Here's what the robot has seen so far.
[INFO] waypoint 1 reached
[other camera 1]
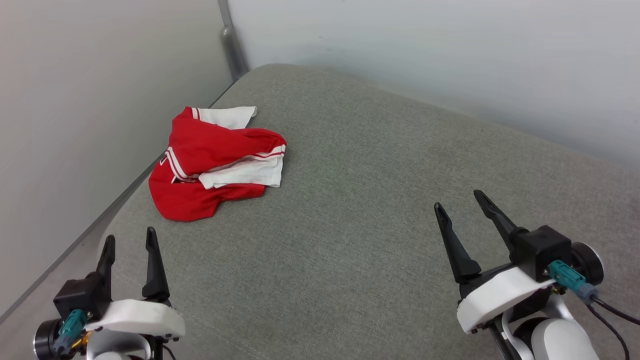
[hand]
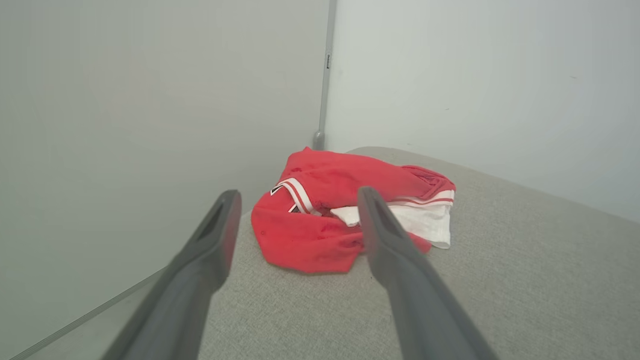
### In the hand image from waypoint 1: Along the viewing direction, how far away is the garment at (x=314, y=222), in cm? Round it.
31 centimetres

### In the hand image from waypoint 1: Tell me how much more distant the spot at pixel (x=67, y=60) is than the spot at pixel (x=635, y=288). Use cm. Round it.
10 centimetres

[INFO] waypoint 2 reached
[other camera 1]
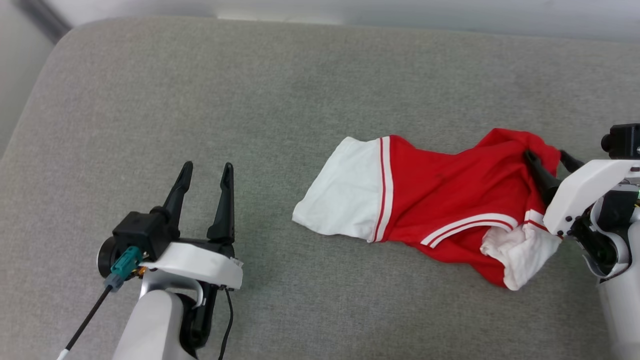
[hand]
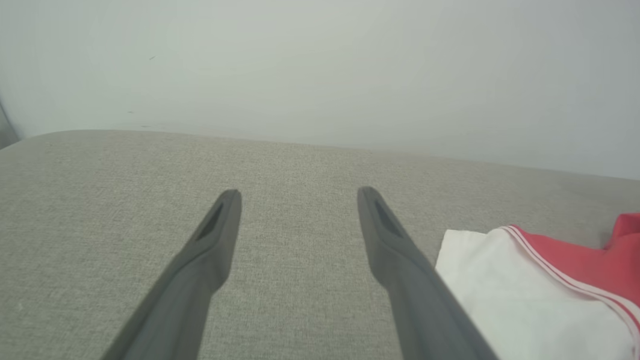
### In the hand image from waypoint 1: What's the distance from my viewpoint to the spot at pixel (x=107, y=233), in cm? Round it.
50 centimetres

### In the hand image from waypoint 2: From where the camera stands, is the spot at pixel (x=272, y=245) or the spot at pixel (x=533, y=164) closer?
the spot at pixel (x=272, y=245)

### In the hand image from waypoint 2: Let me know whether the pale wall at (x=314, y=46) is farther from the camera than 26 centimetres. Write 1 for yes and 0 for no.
1

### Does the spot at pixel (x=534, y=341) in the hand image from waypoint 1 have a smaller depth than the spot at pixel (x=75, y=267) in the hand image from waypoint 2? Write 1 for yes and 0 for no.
0

